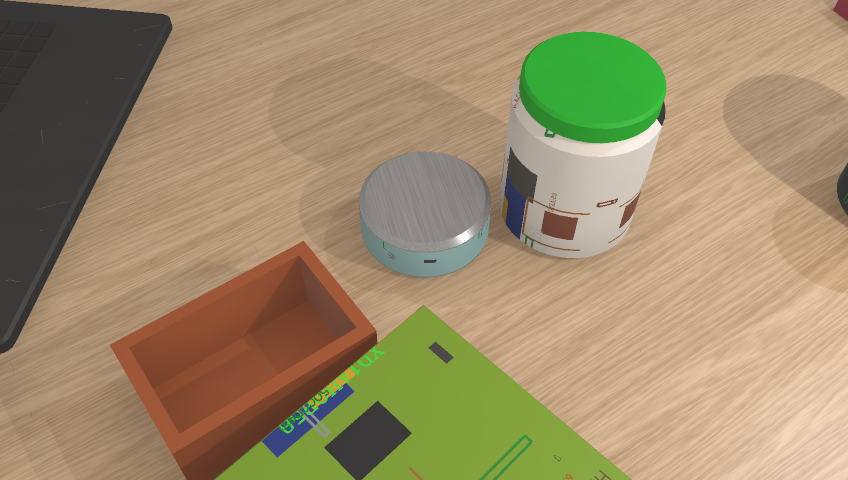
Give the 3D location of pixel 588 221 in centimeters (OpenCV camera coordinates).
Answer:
(10.0, -1.1, 50.1)

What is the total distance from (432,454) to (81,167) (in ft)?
1.09

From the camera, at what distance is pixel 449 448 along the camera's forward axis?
398 mm

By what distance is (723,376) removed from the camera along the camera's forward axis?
485 mm

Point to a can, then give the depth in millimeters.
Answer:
(425, 213), 514 millimeters

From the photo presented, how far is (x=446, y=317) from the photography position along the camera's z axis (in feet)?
1.67

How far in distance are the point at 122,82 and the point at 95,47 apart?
5.1cm

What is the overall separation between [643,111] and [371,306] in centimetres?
20.0

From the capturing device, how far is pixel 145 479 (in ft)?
1.46

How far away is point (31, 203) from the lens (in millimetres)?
547

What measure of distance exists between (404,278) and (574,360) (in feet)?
0.39

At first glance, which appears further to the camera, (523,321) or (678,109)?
(678,109)

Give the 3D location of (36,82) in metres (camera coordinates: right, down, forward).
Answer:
(-0.293, -0.119, 0.621)

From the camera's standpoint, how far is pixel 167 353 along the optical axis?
0.46 metres

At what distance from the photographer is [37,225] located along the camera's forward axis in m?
0.54

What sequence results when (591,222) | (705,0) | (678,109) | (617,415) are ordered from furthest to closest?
(705,0) > (678,109) > (591,222) > (617,415)

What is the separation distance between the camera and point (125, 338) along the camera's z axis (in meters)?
0.44

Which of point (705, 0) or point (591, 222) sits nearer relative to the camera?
point (591, 222)
